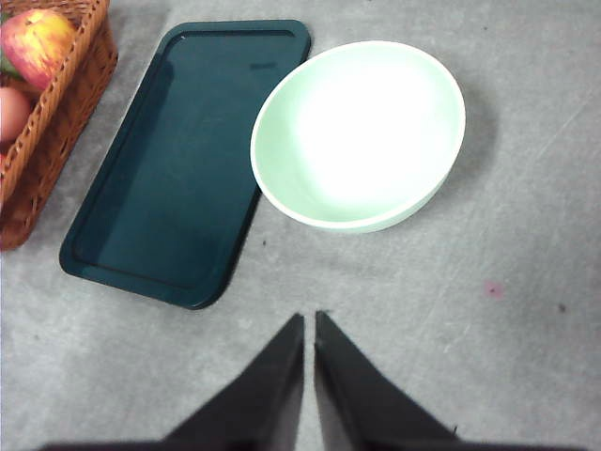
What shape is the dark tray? It is a rectangle with rounded corners.
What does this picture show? An empty pale green bowl and an empty dark tray sit on a speckled grey surface, with part of a brown woven basket of fruit-like items at the upper left and dark gripper fingers at the bottom.
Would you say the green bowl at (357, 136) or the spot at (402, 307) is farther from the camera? the green bowl at (357, 136)
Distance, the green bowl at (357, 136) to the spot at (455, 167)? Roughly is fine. 78 mm
